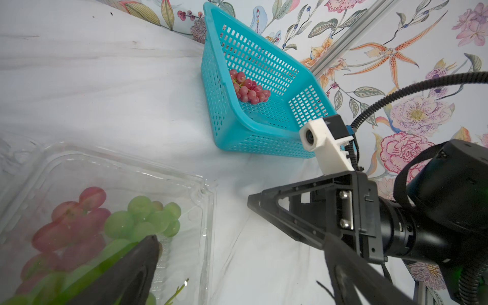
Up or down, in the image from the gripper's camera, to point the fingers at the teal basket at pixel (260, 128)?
Up

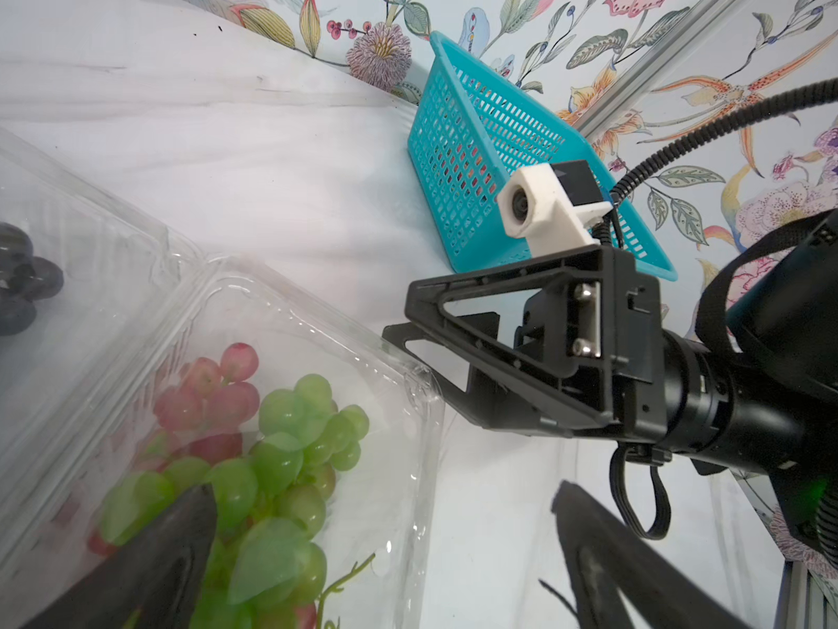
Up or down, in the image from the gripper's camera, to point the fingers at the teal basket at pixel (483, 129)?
Up

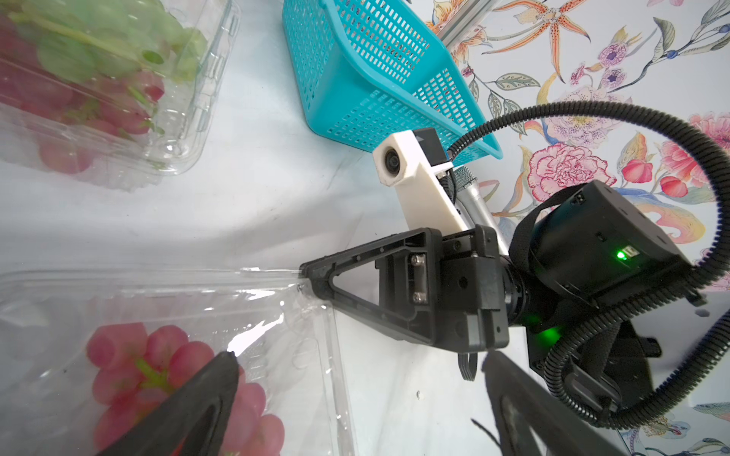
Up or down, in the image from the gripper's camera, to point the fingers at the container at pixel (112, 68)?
Up

